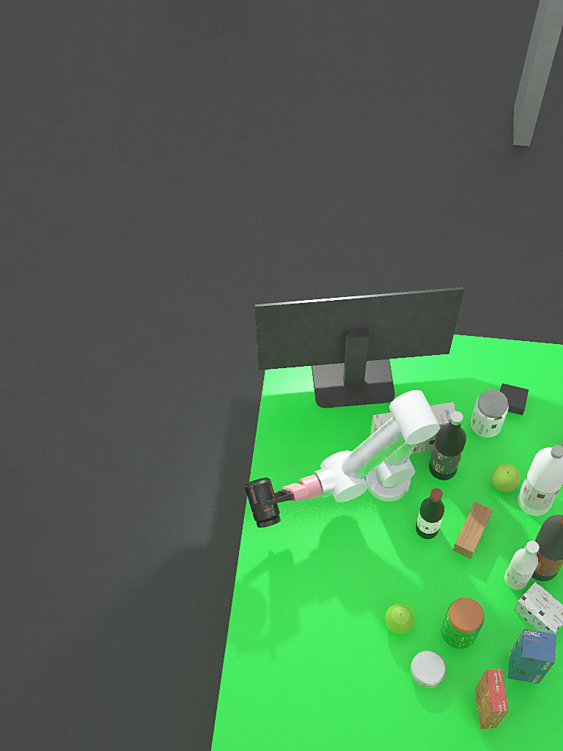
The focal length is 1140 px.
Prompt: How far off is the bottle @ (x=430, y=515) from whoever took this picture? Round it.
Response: roughly 2.8 metres

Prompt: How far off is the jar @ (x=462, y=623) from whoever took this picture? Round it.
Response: roughly 2.7 metres

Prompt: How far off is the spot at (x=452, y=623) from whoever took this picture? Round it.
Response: roughly 2.7 metres

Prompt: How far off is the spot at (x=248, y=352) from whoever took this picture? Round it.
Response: roughly 3.9 metres

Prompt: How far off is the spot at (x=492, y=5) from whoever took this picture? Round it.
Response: roughly 4.7 metres

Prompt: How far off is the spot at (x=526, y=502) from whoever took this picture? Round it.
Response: roughly 2.9 metres

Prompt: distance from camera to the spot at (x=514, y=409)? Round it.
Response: roughly 3.1 metres

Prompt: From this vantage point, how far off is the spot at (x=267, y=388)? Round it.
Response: roughly 3.2 metres

